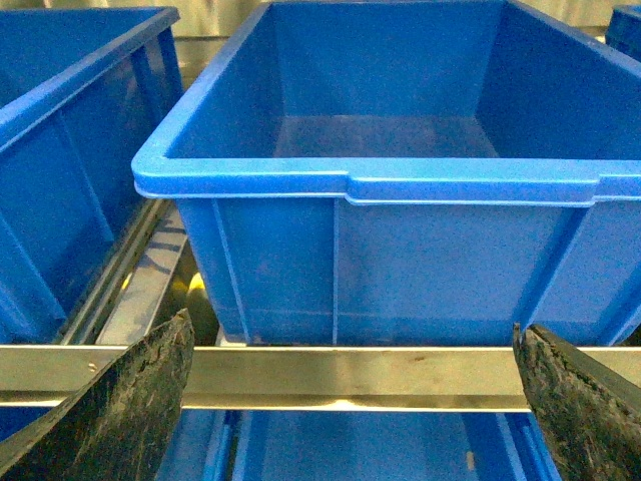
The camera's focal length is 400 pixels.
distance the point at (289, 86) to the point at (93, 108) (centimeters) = 32
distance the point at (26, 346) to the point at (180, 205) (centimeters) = 16
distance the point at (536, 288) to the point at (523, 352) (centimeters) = 17
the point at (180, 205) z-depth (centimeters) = 22
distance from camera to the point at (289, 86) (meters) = 0.62
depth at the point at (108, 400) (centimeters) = 7
